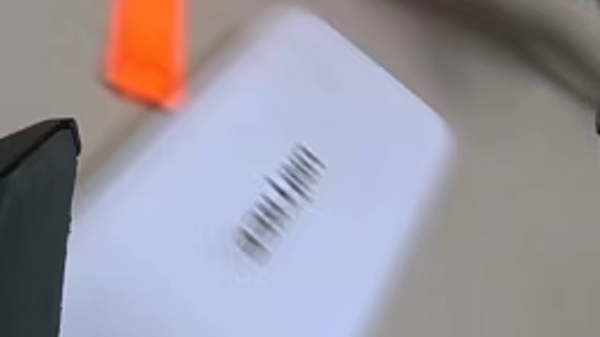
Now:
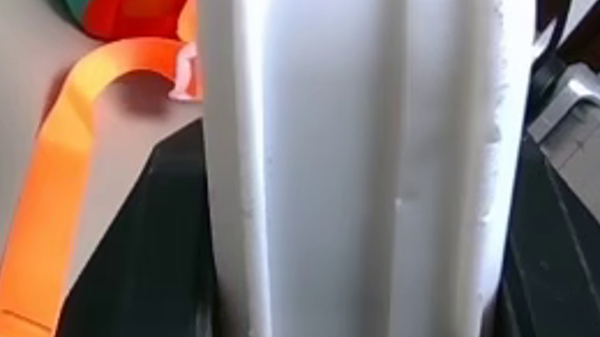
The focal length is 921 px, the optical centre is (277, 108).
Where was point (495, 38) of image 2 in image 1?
moved
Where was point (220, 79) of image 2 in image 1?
moved
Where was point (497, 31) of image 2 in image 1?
moved
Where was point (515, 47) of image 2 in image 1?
moved
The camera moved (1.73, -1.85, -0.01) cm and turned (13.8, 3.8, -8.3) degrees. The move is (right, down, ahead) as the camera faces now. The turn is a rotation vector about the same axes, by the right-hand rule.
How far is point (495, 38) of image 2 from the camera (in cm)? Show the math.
Match in image 1: it moved, so can't triangulate
Estimated depth ≈ 7.6 cm
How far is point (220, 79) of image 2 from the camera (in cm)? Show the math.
Match in image 1: it moved, so can't triangulate
Estimated depth ≈ 7.8 cm
